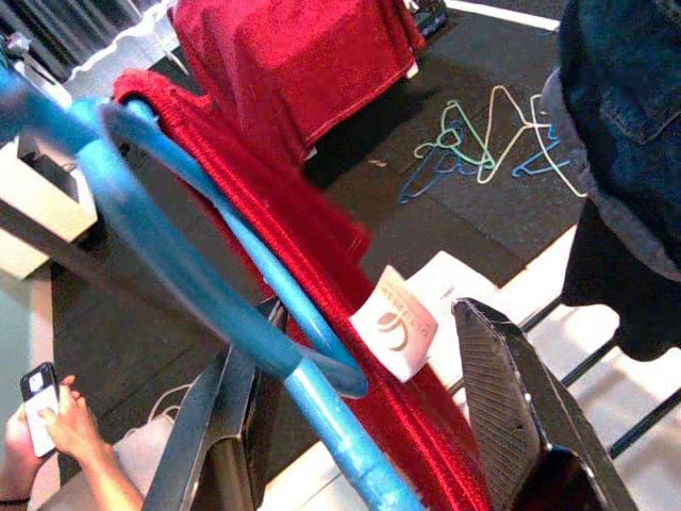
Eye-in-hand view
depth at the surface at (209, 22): 129.6 centimetres
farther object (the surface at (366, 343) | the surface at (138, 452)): the surface at (138, 452)
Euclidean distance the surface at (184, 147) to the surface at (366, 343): 6.9 centimetres
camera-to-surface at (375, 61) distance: 118.9 centimetres
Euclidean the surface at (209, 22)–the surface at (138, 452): 117.4 centimetres
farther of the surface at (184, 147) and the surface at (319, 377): the surface at (184, 147)
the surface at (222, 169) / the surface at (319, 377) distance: 5.8 centimetres
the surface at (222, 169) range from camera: 10.7 centimetres
